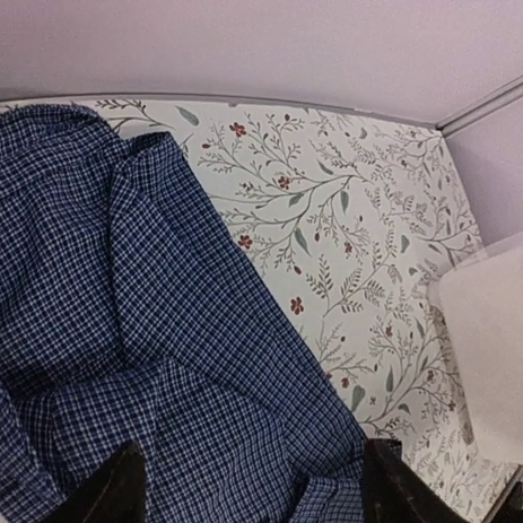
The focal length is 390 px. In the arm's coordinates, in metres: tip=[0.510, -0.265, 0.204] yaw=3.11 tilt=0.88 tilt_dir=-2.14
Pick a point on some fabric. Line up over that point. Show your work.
Fabric: pixel (111, 321)
Where the gripper would land: (121, 405)
Error right in the picture ≈ -0.002 m
Error up in the picture ≈ 0.058 m
Picture right, in the arm's axes = (cos(yaw), sin(yaw)) = (cos(3.11), sin(3.11)) = (-1.000, 0.032)
Picture up, in the arm's axes = (-sin(yaw), cos(yaw)) = (-0.032, -1.000)
Move = error right · picture right + error up · picture up = -0.002 · (-1.000, 0.032) + 0.058 · (-0.032, -1.000) = (0.000, -0.058) m
Goal = tip + move = (0.510, -0.265) + (0.000, -0.058) = (0.510, -0.323) m
Length of the move = √(0.000² + (-0.058)²) = 0.058 m
Lined up already (within 0.02 m)? 0.058 ≥ 0.02, so no
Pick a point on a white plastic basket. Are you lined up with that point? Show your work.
White plastic basket: pixel (512, 310)
Where the gripper would land: (121, 405)
Error right in the picture ≈ 0.406 m
Error up in the picture ≈ 0.078 m
Picture right, in the arm's axes = (cos(yaw), sin(yaw)) = (cos(3.11), sin(3.11)) = (-1.000, 0.032)
Picture up, in the arm's axes = (-sin(yaw), cos(yaw)) = (-0.032, -1.000)
Move = error right · picture right + error up · picture up = 0.406 · (-1.000, 0.032) + 0.078 · (-0.032, -1.000) = (-0.408, -0.065) m
Goal = tip + move = (0.510, -0.265) + (-0.408, -0.065) = (0.102, -0.330) m
Length of the move = √((-0.408)² + (-0.065)²) = 0.413 m
Lined up (within 0.02 m)? 0.413 ≥ 0.02, so no
